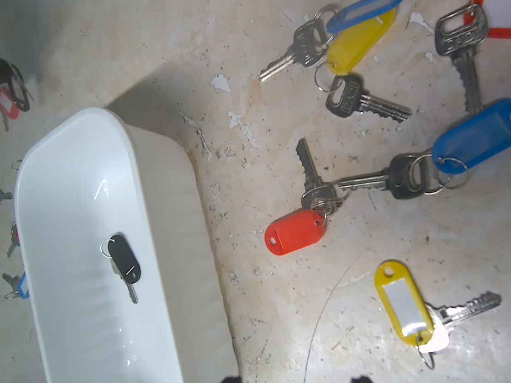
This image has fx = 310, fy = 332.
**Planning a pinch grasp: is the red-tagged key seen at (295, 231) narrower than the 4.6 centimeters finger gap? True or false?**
true

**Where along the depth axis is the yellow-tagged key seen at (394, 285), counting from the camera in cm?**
19 centimeters

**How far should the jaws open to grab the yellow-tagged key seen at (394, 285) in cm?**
2 centimeters

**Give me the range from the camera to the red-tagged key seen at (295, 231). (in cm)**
21 centimeters

